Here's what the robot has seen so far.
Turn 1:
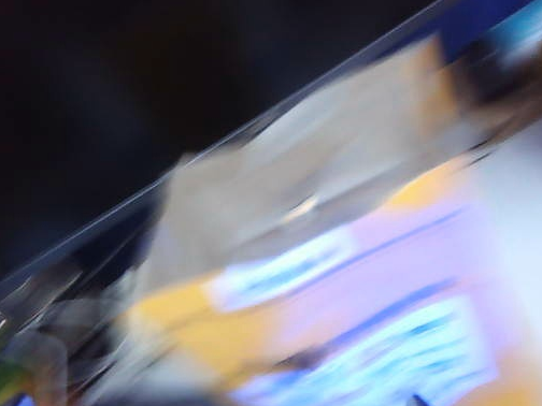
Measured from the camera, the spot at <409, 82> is 25 cm away.
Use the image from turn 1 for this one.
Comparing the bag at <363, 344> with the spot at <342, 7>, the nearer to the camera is the bag at <363, 344>.
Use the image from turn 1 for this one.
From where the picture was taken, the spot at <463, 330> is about 24 cm away.
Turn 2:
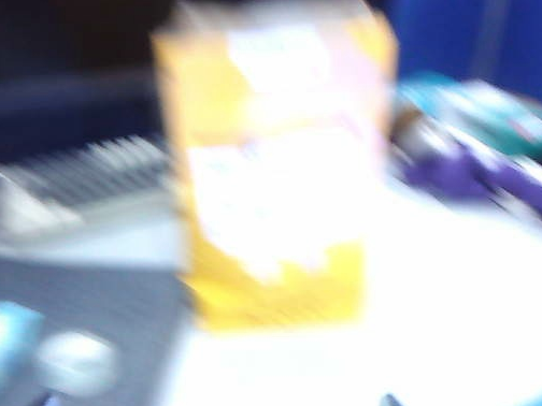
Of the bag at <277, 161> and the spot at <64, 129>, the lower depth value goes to the bag at <277, 161>.
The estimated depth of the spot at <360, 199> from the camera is 38 cm.
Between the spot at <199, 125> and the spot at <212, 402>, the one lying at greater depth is the spot at <212, 402>.
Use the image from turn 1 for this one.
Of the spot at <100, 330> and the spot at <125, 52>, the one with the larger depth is the spot at <100, 330>.
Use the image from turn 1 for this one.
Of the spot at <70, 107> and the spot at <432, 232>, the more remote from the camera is the spot at <70, 107>.
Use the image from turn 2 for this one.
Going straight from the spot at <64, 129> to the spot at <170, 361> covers 42 cm.
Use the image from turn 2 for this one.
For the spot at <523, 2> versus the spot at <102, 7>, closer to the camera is the spot at <102, 7>.
